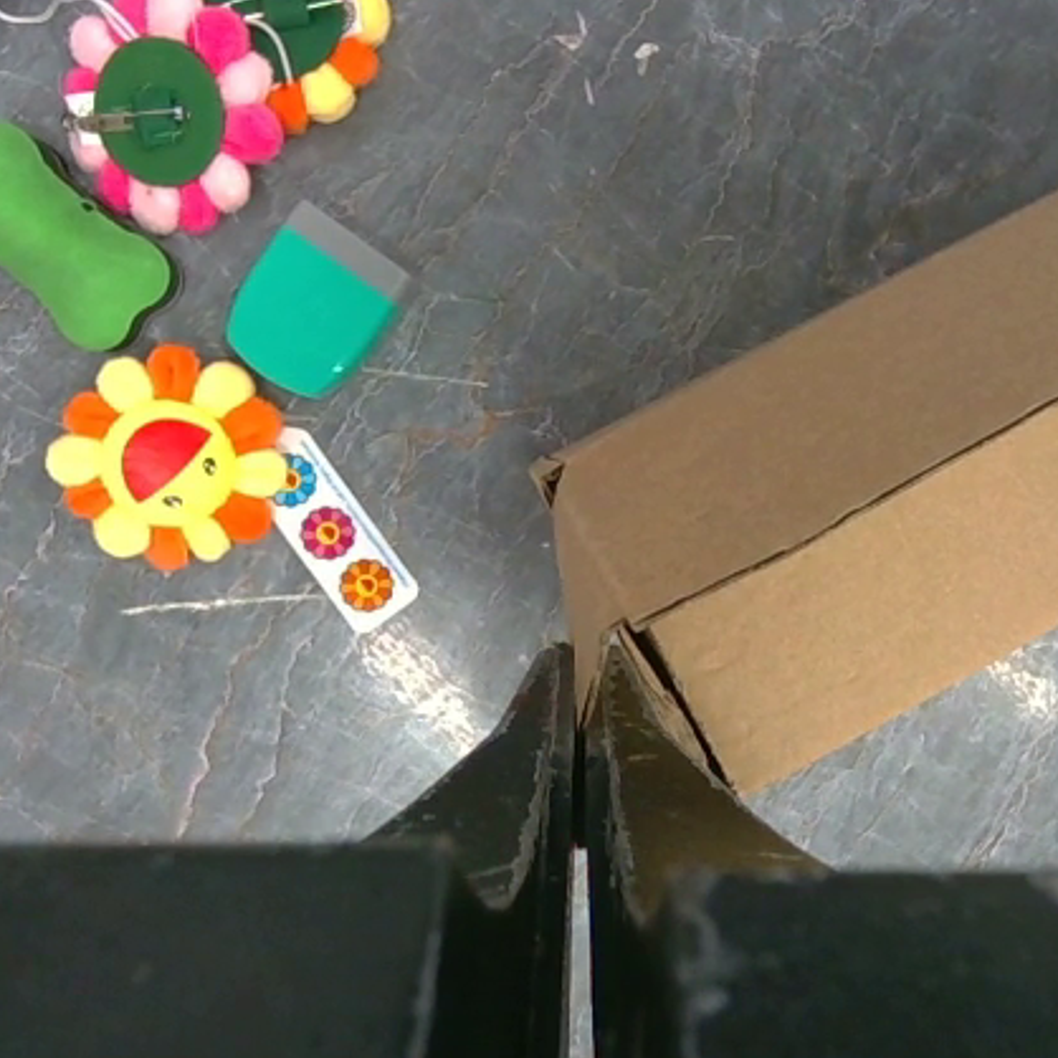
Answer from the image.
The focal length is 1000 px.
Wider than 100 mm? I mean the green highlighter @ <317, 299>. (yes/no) no
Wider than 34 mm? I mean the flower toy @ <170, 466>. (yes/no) yes
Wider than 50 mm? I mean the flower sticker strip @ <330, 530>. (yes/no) no
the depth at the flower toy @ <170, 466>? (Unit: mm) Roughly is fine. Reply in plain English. Depth: 306 mm.
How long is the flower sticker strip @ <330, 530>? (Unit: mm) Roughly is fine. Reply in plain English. Around 58 mm, longest side.
